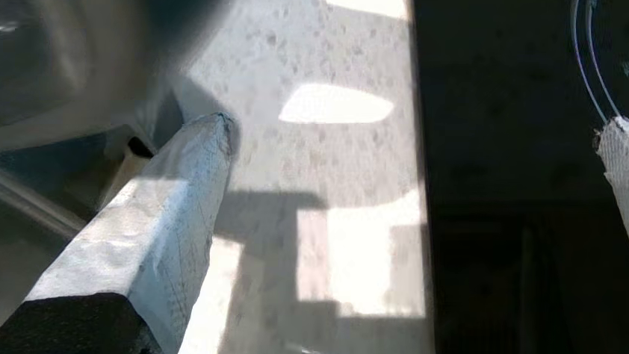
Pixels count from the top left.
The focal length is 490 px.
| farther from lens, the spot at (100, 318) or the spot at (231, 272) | the spot at (231, 272) |
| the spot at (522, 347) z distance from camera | 0.14 metres |
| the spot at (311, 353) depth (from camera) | 0.15 metres |
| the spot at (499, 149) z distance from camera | 0.17 metres |
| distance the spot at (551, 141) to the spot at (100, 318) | 0.15 metres |
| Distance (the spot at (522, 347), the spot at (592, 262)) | 0.04 metres |
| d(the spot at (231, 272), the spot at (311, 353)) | 0.04 metres |
